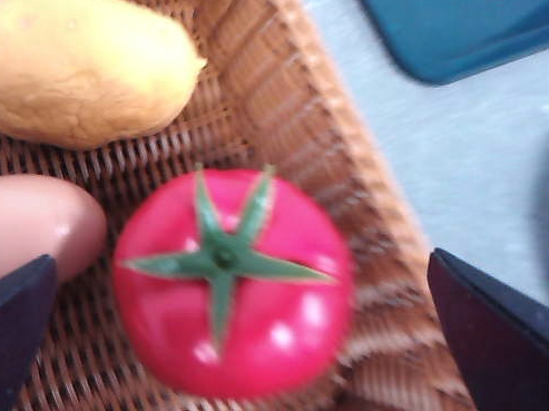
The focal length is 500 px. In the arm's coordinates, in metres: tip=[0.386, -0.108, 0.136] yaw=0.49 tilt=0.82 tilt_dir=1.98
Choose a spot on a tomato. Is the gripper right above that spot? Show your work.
Tomato: pixel (234, 283)
Where the gripper would land: (239, 290)
Error right in the image ≈ -0.001 m
Error up in the image ≈ 0.002 m
Image right, in the arm's axes = (cos(yaw), sin(yaw)) = (cos(0.49), sin(0.49)) = (0.882, 0.471)
Image up, in the arm's axes = (-sin(yaw), cos(yaw)) = (-0.471, 0.882)
Move = error right × image right + error up × image up = -0.001 × (0.882, 0.471) + 0.002 × (-0.471, 0.882) = (-0.002, 0.001) m
Target = tip + move = (0.386, -0.108) + (-0.002, 0.001) = (0.384, -0.107) m
Length of the move = √((-0.002)² + 0.001²) = 0.002 m
Lined up (within 0.02 m)? 0.002 < 0.02, so yes
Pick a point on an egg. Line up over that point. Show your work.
Egg: pixel (16, 226)
Where the gripper would land: (239, 290)
Error right in the image ≈ -0.078 m
Error up in the image ≈ 0.027 m
Image right, in the arm's axes = (cos(yaw), sin(yaw)) = (cos(0.49), sin(0.49)) = (0.882, 0.471)
Image up, in the arm's axes = (-sin(yaw), cos(yaw)) = (-0.471, 0.882)
Move = error right × image right + error up × image up = -0.078 × (0.882, 0.471) + 0.027 × (-0.471, 0.882) = (-0.082, -0.013) m
Target = tip + move = (0.386, -0.108) + (-0.082, -0.013) = (0.304, -0.121) m
Length of the move = √((-0.082)² + (-0.013)²) = 0.083 m
Lined up to begin with (within 0.02 m)? 0.083 ≥ 0.02, so no
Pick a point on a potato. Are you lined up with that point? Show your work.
Potato: pixel (70, 62)
Where the gripper would land: (239, 290)
Error right in the image ≈ -0.061 m
Error up in the image ≈ 0.081 m
Image right, in the arm's axes = (cos(yaw), sin(yaw)) = (cos(0.49), sin(0.49)) = (0.882, 0.471)
Image up, in the arm's axes = (-sin(yaw), cos(yaw)) = (-0.471, 0.882)
Move = error right × image right + error up × image up = -0.061 × (0.882, 0.471) + 0.081 × (-0.471, 0.882) = (-0.092, 0.043) m
Target = tip + move = (0.386, -0.108) + (-0.092, 0.043) = (0.294, -0.065) m
Length of the move = √((-0.092)² + 0.043²) = 0.102 m
Lined up (within 0.02 m)? 0.102 ≥ 0.02, so no
